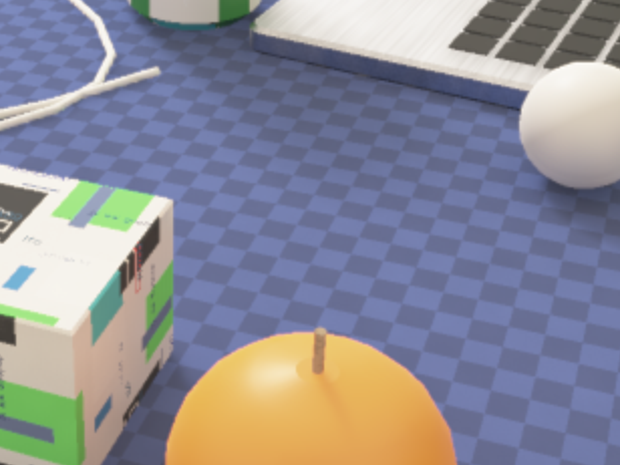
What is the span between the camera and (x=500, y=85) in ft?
1.67

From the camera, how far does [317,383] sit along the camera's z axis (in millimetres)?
271

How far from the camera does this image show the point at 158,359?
35.8 centimetres

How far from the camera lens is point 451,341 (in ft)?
1.26

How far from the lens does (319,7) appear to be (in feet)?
1.84

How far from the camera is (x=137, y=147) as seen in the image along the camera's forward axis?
18.55 inches

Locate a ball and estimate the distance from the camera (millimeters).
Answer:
(586, 125), 436 millimeters
